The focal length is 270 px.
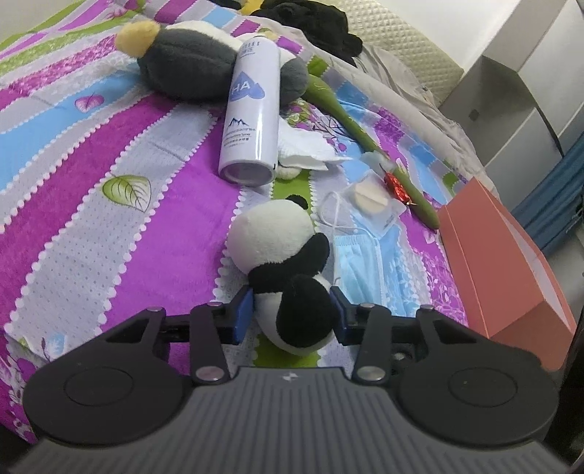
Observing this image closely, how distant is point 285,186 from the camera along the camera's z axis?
1.040 feet

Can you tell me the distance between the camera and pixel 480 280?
0.316 m

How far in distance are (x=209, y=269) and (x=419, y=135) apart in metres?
0.712

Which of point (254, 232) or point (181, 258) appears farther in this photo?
point (181, 258)

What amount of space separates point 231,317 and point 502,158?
7.652ft

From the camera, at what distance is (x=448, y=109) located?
183.3 cm

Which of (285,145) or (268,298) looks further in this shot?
(285,145)

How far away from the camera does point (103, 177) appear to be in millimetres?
191

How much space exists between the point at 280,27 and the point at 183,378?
2.654ft

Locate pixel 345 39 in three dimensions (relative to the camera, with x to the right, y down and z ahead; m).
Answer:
(0.223, -0.775, 0.905)

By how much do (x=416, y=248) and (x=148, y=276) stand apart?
35.9 centimetres

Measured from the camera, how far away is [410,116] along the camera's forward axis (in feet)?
2.242

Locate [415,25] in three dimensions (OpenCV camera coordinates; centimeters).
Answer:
(92.5, -151.6, 144.1)

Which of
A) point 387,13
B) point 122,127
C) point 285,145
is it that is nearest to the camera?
point 122,127

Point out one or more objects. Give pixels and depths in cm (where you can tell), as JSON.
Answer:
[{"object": "white spray can", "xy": [252, 109], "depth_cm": 26.2}, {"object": "large grey penguin plush", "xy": [197, 61], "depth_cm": 26.2}, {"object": "bagged round puff", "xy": [372, 204], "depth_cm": 35.0}, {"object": "small black-and-white panda plush", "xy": [288, 269]}, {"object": "red wrapper", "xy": [397, 187], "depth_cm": 41.6}, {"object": "orange box", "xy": [511, 269], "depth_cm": 26.6}]

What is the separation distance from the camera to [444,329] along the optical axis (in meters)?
0.078

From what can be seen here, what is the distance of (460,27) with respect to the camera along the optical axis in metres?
1.367

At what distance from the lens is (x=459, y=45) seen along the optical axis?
1.478m
